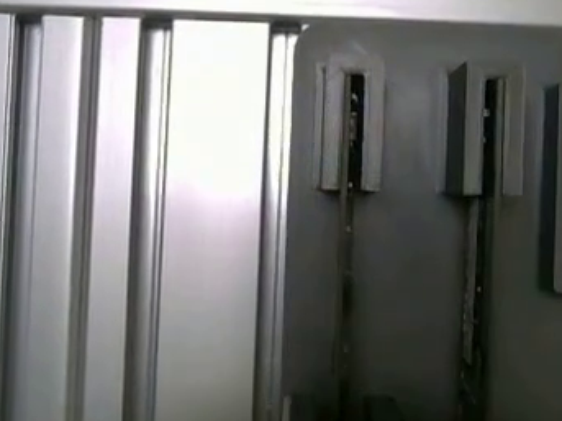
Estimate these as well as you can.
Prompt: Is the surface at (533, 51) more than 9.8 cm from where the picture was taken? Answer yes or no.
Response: Yes.

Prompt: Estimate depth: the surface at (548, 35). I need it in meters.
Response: Around 0.184 m.

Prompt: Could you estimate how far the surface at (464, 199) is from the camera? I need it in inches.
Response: Around 7.2 in.

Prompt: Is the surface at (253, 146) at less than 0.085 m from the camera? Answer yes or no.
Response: No.

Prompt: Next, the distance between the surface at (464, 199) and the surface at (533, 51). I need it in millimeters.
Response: Around 48 mm.

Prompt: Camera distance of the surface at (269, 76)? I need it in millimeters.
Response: Around 194 mm.

